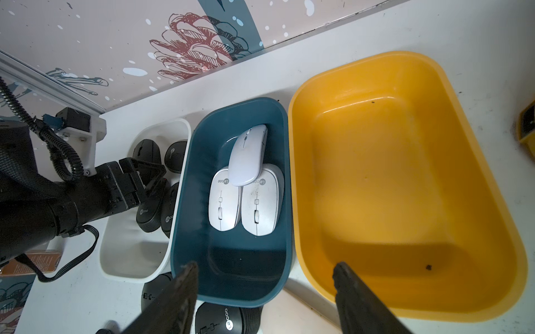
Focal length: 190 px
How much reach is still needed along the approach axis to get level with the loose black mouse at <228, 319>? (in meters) About 0.061 m along the axis.
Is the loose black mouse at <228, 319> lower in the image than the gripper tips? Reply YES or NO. YES.
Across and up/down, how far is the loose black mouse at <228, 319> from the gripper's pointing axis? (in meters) Go 0.046 m left and 0.169 m down.
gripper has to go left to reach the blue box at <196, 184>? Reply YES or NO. YES
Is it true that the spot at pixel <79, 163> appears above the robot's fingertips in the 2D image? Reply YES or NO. YES.
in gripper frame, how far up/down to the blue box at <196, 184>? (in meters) It's 0.072 m down in the gripper's frame.
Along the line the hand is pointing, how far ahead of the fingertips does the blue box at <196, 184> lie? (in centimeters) 19.1 cm ahead.
